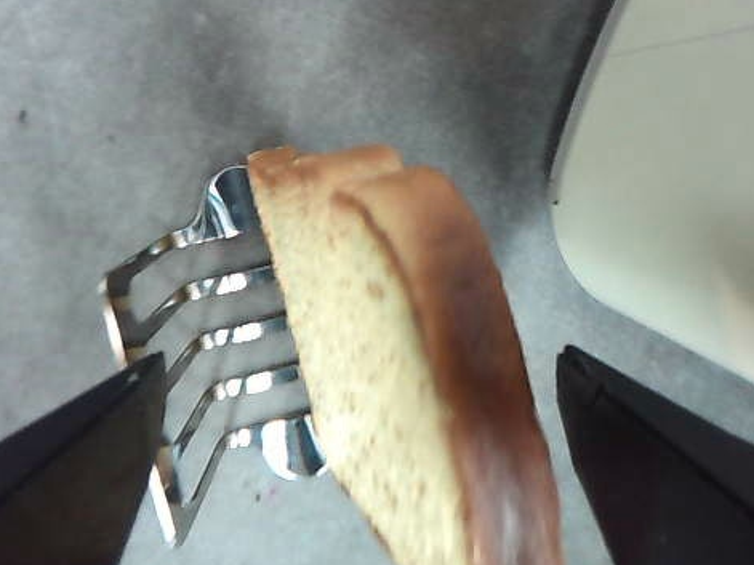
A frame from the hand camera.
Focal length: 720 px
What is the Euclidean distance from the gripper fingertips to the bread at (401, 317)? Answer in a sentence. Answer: Right now, the bread at (401, 317) is 12 millimeters from the gripper tips.
